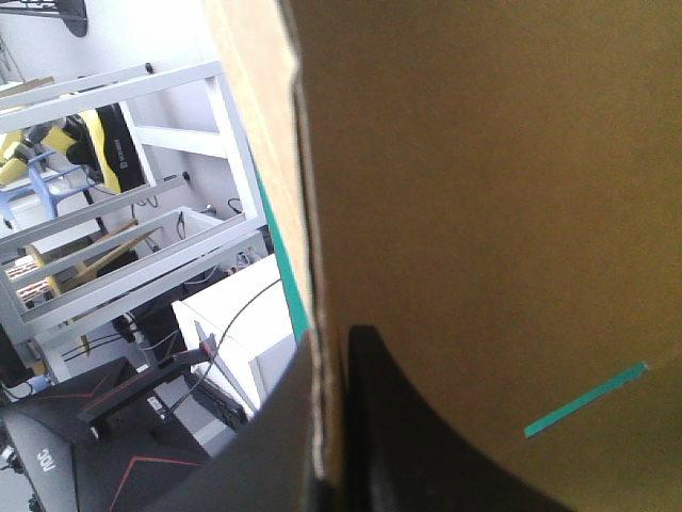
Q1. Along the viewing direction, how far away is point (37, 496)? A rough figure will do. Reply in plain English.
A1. Looks like 1.4m.

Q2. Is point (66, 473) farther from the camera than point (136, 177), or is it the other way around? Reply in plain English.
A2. Point (136, 177) is the farther one.

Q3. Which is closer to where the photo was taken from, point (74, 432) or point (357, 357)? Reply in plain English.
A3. Point (357, 357).

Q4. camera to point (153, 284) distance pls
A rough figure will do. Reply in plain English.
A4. I'd say 2.1m.

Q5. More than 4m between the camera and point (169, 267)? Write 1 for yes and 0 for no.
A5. 0

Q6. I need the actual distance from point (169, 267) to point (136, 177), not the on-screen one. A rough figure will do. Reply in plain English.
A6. Just about 1.6m.

